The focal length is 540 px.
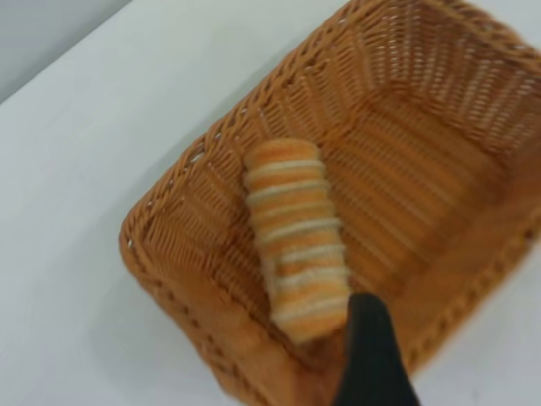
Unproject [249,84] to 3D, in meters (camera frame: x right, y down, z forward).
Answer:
(-0.019, -0.108, 0.489)

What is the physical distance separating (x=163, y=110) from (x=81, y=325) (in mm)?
201

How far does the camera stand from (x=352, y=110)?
448mm

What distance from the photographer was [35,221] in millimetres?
439

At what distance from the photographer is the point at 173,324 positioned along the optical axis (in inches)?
14.78

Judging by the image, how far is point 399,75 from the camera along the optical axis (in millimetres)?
445

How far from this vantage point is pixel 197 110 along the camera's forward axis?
0.48 m

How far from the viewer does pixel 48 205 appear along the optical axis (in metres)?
0.45

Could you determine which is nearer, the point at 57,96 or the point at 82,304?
the point at 82,304

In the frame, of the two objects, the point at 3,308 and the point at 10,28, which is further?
the point at 10,28

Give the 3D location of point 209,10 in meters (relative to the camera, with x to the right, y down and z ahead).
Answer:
(-0.061, -0.193, 0.545)

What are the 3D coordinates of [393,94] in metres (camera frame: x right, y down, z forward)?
(0.103, -0.091, 0.452)

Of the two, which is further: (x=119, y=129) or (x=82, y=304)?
(x=119, y=129)

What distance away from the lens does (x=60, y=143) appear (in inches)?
18.82

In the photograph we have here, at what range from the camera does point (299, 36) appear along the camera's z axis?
51.3 centimetres

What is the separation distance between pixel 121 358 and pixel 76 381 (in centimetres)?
3.2

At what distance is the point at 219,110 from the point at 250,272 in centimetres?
15.2

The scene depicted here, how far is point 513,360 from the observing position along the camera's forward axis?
343 millimetres

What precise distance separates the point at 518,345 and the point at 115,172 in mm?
331

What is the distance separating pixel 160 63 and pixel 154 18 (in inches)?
2.52

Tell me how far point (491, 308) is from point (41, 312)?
31.6 cm
